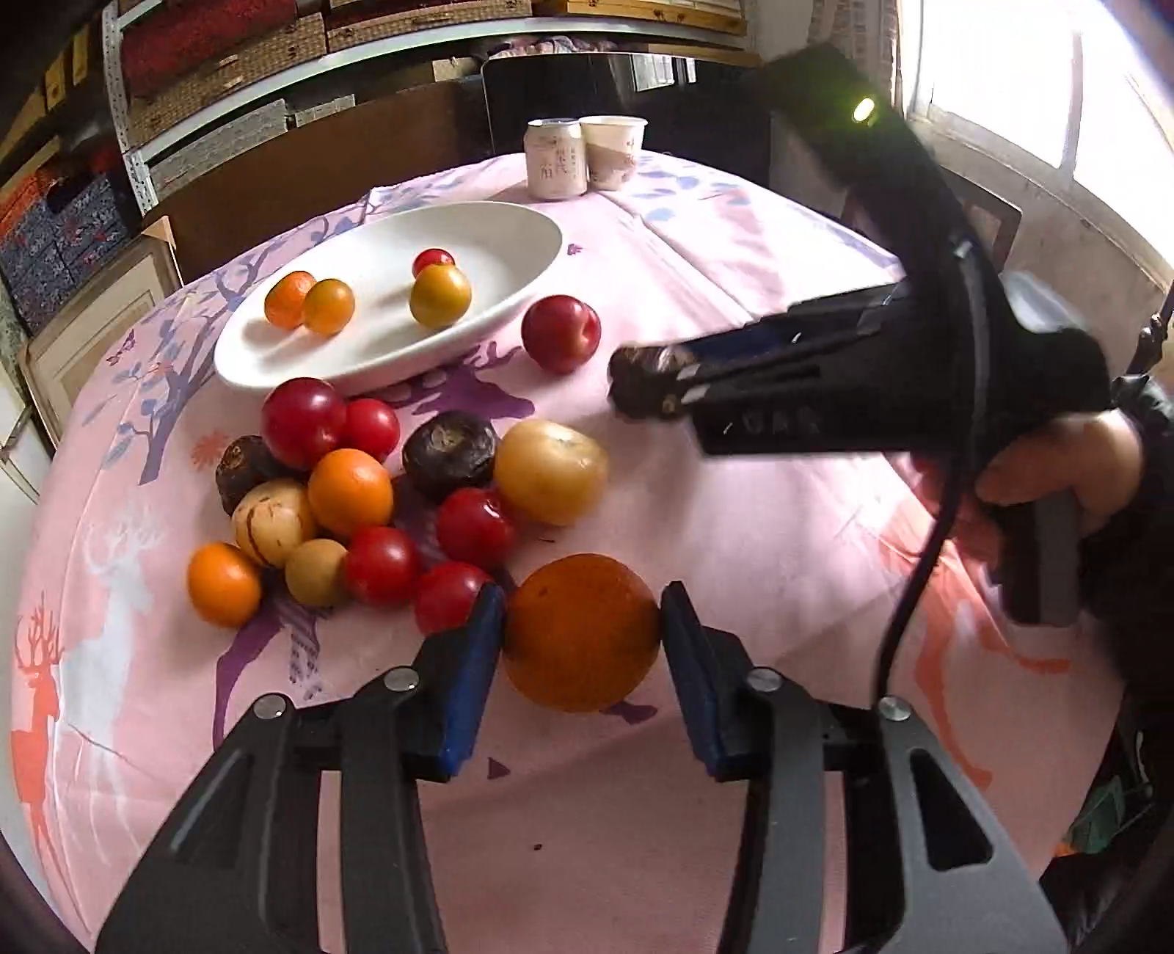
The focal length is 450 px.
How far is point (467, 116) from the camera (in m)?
0.840
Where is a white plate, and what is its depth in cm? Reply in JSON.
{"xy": [499, 243], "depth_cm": 31.5}
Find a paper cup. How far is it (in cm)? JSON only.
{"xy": [613, 140], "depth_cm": 37.1}
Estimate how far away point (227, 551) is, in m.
0.141
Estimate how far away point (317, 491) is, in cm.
15.4
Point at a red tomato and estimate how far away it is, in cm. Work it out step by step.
Location: (475, 531)
Opposite edges: (437, 515), (515, 538)
Size in pixels = sqrt((515 - 437)^2 + (538 - 515)^2) = 81 px
Physical size ≈ 2.9 cm
Distance from the camera = focal length * physical size / size in pixels = 450 * 2.9 / 81 = 16.1 cm
